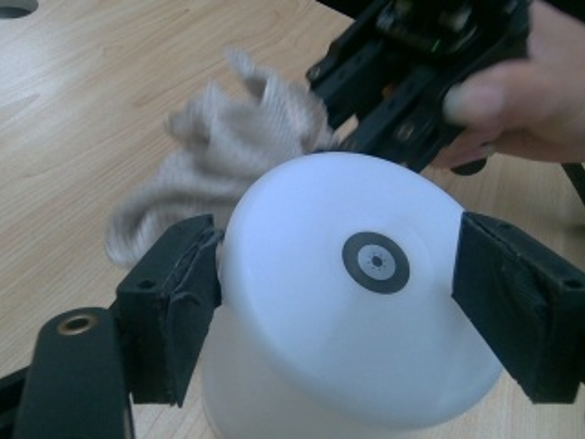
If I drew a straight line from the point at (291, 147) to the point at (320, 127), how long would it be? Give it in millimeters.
20

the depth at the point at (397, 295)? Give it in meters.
0.093

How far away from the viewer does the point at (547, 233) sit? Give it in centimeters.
31.6

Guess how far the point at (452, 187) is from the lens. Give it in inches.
12.6

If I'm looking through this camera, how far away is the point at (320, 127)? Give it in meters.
0.165

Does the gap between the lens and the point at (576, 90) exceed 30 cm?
No

